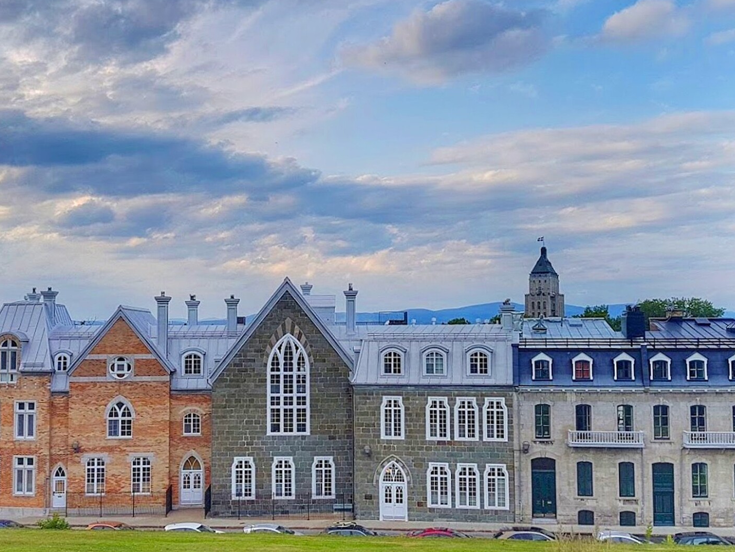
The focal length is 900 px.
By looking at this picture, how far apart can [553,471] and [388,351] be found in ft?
33.4

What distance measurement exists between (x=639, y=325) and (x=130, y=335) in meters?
26.9

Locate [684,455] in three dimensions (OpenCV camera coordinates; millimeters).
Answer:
(15375, 8707, 44337)

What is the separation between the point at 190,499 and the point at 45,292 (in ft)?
49.1

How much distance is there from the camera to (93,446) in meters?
48.2

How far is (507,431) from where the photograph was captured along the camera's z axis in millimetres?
45311

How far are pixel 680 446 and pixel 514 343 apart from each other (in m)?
9.33

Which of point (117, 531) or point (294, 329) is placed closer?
point (117, 531)

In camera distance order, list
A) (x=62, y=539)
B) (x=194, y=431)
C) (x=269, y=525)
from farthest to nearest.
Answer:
(x=194, y=431) → (x=269, y=525) → (x=62, y=539)

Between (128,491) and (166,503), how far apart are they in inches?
84.8

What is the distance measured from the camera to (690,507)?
44.1m

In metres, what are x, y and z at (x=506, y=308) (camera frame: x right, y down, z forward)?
(7.55, 1.75, 49.52)

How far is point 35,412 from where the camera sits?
48251 millimetres

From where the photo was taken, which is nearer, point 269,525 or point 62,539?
point 62,539

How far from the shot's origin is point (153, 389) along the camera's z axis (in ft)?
159

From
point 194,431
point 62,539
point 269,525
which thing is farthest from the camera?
point 194,431

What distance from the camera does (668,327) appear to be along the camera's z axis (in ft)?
168

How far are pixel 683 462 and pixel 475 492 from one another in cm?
1011

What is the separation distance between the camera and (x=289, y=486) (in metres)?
46.9

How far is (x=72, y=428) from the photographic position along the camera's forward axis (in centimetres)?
4822

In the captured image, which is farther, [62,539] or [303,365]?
[303,365]

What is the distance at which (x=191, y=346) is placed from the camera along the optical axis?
50.2 m

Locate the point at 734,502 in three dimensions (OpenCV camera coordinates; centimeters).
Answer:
(1757, 1085, 4392)
